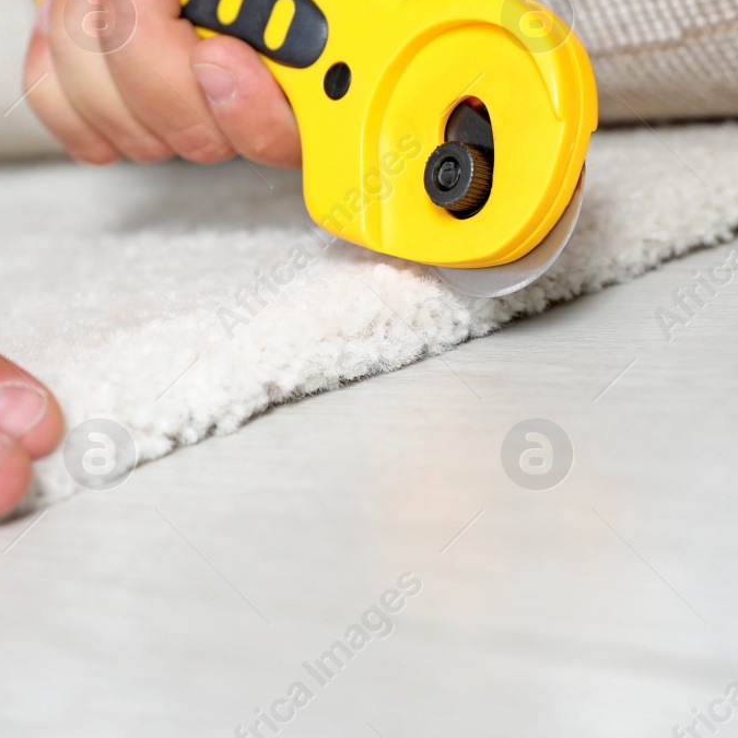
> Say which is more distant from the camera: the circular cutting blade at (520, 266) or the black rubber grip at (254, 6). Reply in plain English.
The black rubber grip is farther.
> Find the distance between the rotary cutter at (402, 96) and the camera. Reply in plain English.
Maybe 46.1 centimetres.
